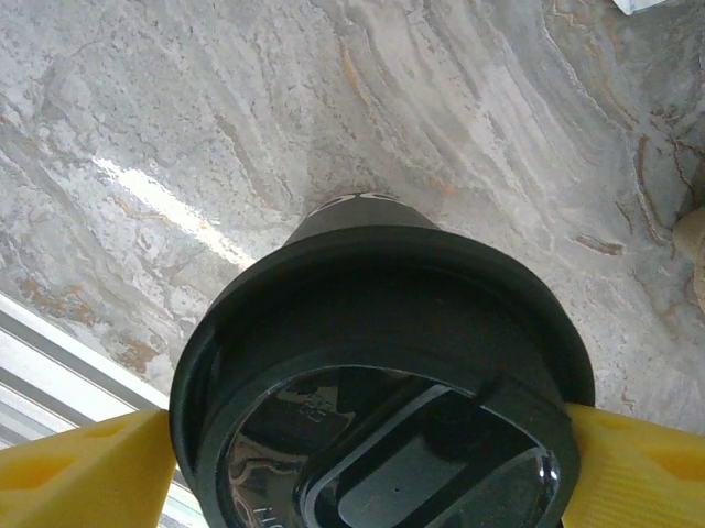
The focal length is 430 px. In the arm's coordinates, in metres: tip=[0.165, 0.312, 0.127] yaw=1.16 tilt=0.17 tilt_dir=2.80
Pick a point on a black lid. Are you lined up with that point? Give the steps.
Black lid: pixel (375, 385)
Where the gripper would land: (358, 427)
Offset right in the image ~ 0.003 m
Offset up in the image ~ 0.016 m
Image right, in the arm's axes = (cos(yaw), sin(yaw)) = (cos(1.16), sin(1.16)) = (0.399, 0.917)
Image up, in the arm's axes = (-sin(yaw), cos(yaw)) = (-0.917, 0.399)
Move = offset right * image right + offset up * image up = 0.003 * (0.399, 0.917) + 0.016 * (-0.917, 0.399) = (-0.013, 0.009) m
Goal = tip + move = (0.165, 0.312) + (-0.013, 0.009) = (0.152, 0.321) m
Length of the move = sqrt((-0.013)**2 + 0.009**2) = 0.016 m
Lined up (within 0.02 m)? 0.016 < 0.02, so yes
